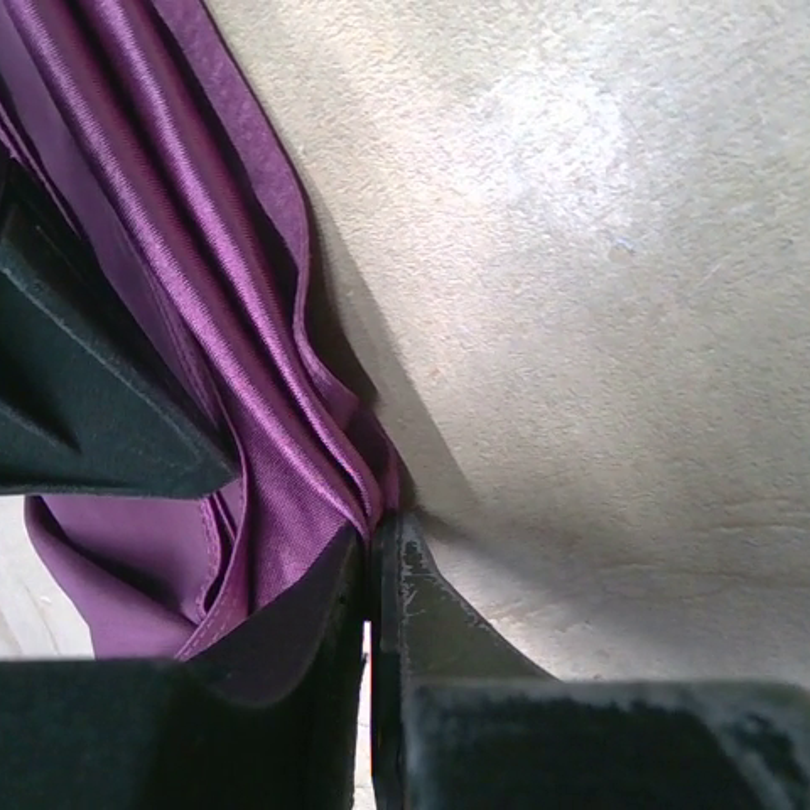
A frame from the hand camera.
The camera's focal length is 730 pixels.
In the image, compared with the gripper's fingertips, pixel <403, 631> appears lower.
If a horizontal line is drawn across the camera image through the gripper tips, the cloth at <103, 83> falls above it.
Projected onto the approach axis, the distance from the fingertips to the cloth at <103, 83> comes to 0.068m.
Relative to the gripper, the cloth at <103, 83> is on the left.
